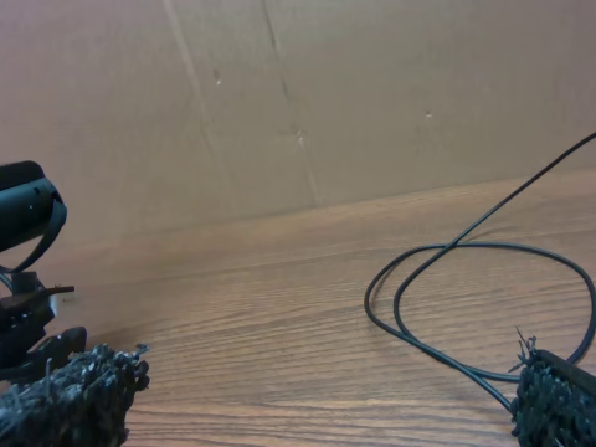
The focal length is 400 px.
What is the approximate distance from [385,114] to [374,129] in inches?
1.04

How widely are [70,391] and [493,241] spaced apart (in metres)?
0.444

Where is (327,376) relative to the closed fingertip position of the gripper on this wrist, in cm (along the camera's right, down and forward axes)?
(1.8, 9.3, 24.1)

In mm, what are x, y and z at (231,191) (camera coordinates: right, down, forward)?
(-107, -52, 671)

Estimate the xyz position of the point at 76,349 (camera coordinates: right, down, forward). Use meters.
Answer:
(-0.188, 0.108, 0.358)

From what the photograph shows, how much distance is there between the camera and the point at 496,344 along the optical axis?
0.312 m

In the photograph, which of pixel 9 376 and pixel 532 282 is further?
pixel 532 282

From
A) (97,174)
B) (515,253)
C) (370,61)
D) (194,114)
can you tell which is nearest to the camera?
(515,253)

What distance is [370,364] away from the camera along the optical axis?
1.096 ft

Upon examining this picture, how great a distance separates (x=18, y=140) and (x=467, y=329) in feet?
2.497

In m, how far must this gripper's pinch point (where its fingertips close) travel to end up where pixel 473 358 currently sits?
0.260

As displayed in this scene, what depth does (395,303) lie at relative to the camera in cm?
39.0

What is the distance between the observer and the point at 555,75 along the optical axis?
486 mm

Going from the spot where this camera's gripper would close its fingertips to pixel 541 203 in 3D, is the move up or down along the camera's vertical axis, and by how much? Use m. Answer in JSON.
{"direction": "up", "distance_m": 0.060}

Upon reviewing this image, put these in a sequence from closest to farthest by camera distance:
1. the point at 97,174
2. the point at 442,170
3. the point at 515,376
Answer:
the point at 515,376
the point at 442,170
the point at 97,174

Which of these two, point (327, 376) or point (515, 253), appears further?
point (515, 253)

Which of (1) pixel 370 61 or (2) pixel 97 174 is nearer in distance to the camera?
(1) pixel 370 61

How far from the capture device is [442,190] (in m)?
0.579

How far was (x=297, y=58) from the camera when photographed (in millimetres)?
553

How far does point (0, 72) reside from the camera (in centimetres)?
66.4

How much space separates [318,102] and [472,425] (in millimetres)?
448

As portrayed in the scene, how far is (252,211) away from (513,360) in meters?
0.468

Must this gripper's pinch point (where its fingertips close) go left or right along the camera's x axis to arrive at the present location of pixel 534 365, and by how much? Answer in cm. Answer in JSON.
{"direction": "right", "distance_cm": 4.6}

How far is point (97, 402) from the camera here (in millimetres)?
84

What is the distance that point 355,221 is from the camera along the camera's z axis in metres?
0.570

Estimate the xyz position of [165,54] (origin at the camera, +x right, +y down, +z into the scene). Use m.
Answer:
(-0.189, -0.244, 0.593)

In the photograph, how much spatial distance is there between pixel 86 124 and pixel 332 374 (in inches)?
22.67
